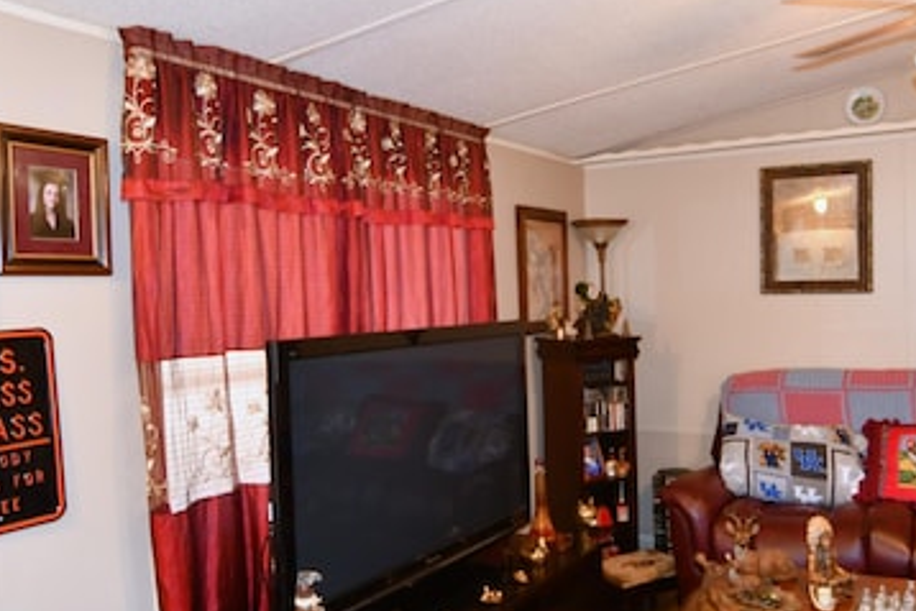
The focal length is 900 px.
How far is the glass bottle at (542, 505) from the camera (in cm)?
339.8
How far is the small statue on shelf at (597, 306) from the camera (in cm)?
428.5
